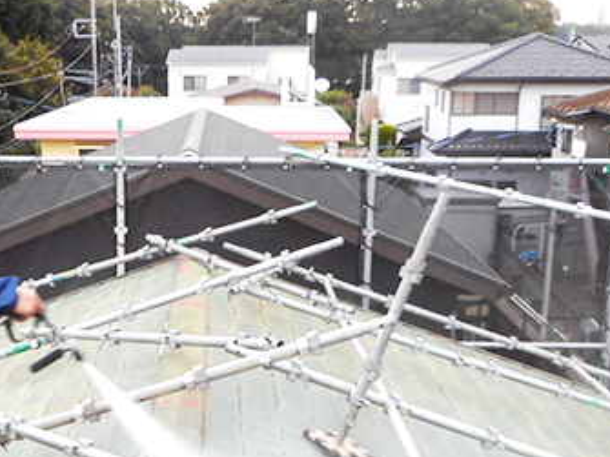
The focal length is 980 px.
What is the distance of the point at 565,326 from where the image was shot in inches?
420

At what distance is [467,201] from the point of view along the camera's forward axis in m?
11.8

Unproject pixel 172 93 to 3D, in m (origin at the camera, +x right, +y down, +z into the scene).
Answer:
(-7.88, -7.91, 58.06)

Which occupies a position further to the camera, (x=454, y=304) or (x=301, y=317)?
(x=454, y=304)

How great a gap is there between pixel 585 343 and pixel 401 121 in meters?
45.8

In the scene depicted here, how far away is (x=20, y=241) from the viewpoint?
10.2 meters

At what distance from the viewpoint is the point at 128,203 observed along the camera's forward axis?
988 cm

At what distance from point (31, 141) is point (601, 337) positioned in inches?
651

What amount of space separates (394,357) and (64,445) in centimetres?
423

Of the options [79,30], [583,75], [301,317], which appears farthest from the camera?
[79,30]

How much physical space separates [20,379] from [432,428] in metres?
2.57

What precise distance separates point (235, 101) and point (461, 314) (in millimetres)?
37696

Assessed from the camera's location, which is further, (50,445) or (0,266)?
(0,266)

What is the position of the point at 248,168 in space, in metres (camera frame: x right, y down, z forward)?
(-0.57, -0.59, 9.79)

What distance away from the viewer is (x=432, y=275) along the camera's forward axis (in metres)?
10.1

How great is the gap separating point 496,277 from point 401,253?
3.24 ft

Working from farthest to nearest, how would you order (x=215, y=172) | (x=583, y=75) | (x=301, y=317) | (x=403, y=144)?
(x=403, y=144) > (x=583, y=75) > (x=215, y=172) > (x=301, y=317)

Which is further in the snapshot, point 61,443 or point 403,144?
point 403,144

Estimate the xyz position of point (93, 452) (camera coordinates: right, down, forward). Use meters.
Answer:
(-0.74, 0.79, 3.34)

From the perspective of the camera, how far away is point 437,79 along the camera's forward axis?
131 feet

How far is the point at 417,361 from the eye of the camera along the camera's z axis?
754cm

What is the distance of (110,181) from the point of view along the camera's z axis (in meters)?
9.90

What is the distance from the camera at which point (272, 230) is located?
34.4 ft
